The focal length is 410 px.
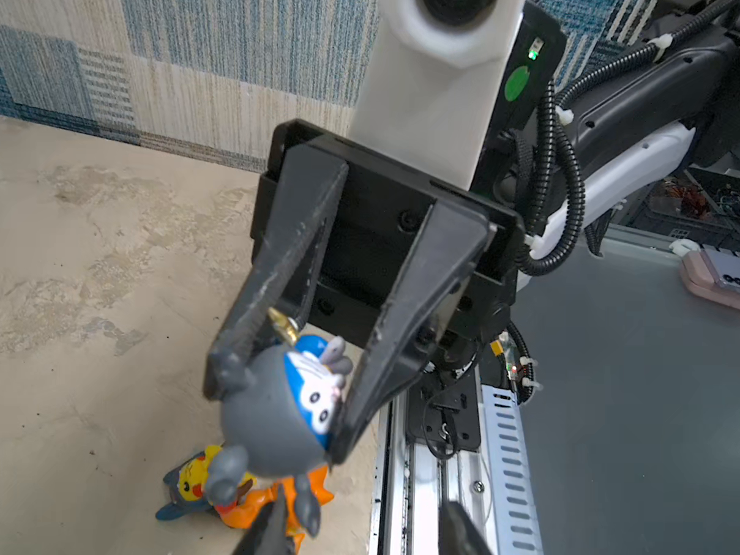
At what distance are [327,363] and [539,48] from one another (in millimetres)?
180

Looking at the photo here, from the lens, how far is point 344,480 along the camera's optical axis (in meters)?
0.342

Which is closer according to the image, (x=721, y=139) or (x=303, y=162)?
(x=303, y=162)

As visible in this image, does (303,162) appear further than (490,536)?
No

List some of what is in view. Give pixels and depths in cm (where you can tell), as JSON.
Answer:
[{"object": "tiny grey-hooded blue toy", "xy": [278, 418], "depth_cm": 8.7}, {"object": "yellow dark-hooded toy", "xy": [192, 481]}]

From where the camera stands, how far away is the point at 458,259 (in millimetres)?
123

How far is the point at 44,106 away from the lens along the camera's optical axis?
0.664m

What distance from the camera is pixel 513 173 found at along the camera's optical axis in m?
0.259

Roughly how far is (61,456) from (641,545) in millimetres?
480

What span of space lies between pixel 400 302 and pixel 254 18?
0.562m

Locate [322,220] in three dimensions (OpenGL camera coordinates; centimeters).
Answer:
(-1.5, 1.6, -12.9)

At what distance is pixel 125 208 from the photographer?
520 mm

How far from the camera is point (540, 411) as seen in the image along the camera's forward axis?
425mm

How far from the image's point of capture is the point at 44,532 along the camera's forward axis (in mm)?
279

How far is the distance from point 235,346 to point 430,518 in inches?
12.24

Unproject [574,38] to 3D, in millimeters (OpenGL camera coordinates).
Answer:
(259, 282, -532)

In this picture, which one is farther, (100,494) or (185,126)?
(185,126)

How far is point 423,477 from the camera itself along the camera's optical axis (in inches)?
14.06
